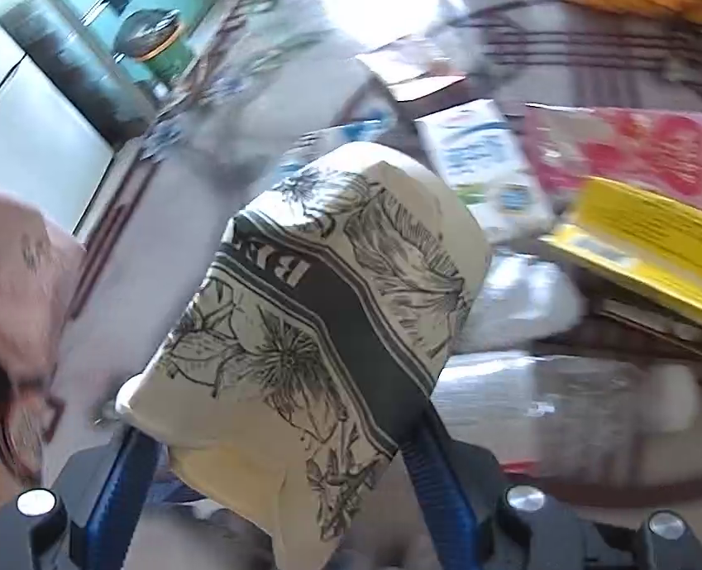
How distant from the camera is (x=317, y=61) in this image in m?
0.466

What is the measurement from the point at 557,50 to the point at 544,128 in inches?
5.01

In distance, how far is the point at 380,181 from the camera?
0.100 m

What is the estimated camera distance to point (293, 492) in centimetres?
9.4

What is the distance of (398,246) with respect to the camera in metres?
0.099

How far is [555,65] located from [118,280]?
0.409 metres

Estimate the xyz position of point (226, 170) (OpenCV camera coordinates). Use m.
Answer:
(-0.108, -0.100, 0.427)

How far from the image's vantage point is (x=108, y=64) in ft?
5.327

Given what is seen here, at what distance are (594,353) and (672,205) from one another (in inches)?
3.47

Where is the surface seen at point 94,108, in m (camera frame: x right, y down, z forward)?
(-1.074, -0.756, 1.875)

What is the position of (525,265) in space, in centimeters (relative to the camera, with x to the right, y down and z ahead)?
(8.7, -0.9, 24.4)

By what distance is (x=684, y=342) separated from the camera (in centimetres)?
23.4

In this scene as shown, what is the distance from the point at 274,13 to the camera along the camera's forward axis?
555mm

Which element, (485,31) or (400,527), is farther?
(485,31)

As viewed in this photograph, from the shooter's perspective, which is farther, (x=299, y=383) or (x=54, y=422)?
(x=54, y=422)

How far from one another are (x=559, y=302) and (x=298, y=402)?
0.585ft

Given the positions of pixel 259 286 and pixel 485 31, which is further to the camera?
pixel 485 31

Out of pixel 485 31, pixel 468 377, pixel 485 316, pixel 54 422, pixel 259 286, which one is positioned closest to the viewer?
pixel 259 286

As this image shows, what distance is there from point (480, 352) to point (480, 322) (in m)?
0.018

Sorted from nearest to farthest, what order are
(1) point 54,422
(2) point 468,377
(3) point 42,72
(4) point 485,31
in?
(2) point 468,377, (1) point 54,422, (4) point 485,31, (3) point 42,72

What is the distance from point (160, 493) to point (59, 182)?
179.1 cm

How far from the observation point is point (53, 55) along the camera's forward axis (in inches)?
63.88

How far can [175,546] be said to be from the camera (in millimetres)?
270
